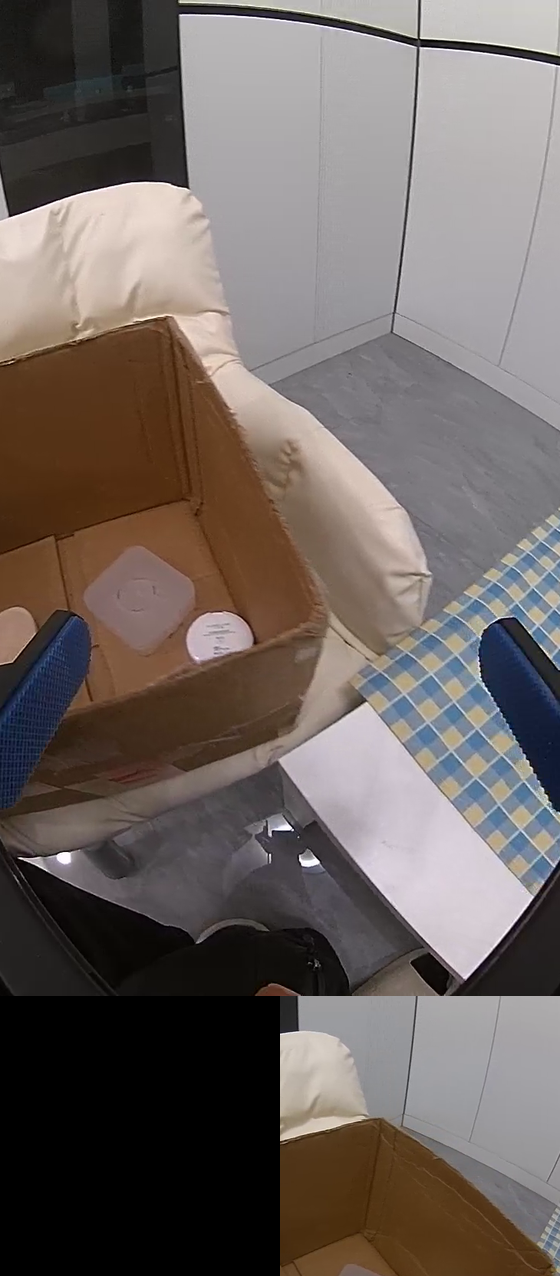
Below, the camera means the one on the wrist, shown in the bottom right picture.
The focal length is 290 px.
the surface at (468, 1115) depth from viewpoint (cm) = 153.5
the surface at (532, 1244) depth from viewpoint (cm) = 24.4
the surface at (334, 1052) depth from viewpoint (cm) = 51.2
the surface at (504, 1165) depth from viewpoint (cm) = 150.9
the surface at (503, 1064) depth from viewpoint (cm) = 133.7
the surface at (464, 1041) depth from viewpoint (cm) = 139.6
